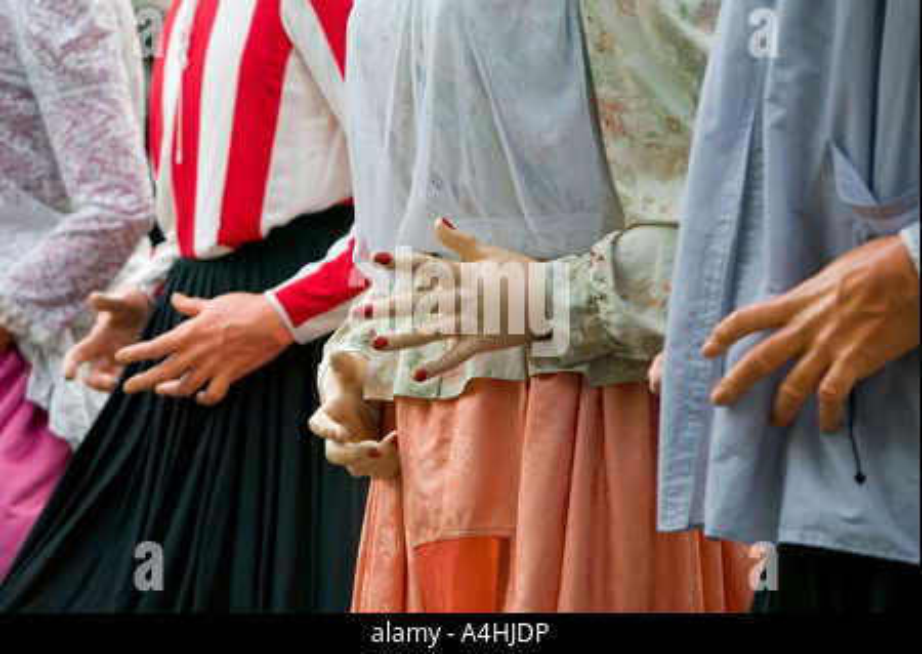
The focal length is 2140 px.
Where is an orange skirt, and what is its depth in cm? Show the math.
Location: (537, 511)
Edge pixels: (369, 495), (746, 548)
Span in pixels = sqrt((746 - 369)^2 + (548 - 495)^2) = 381 px
Real span: about 58.0 cm
Distance from the camera = focal length * real span / span in pixels = 2140 * 58.0 / 381 = 325.8 cm
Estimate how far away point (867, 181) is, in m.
2.774
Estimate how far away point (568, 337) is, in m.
3.192
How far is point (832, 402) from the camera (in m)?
2.678
